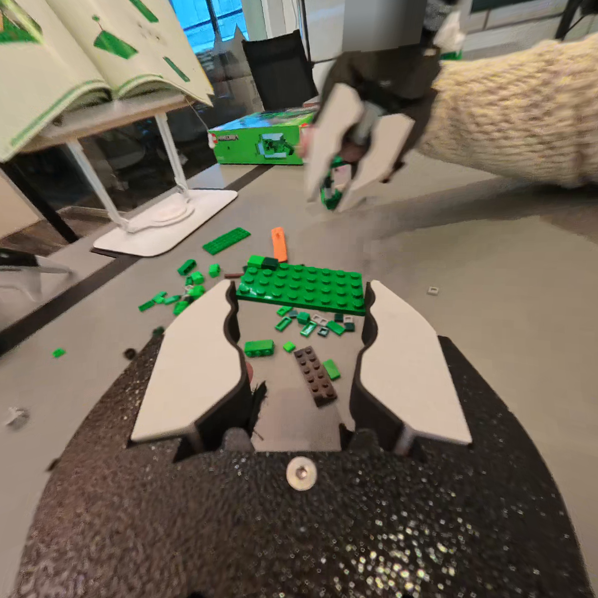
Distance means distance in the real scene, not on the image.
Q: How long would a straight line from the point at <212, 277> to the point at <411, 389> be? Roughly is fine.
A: 28 centimetres
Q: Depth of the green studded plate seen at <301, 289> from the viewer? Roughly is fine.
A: 13 centimetres
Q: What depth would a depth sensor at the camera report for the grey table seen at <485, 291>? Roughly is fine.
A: 23 centimetres
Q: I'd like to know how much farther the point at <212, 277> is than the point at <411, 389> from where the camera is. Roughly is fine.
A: 24 centimetres
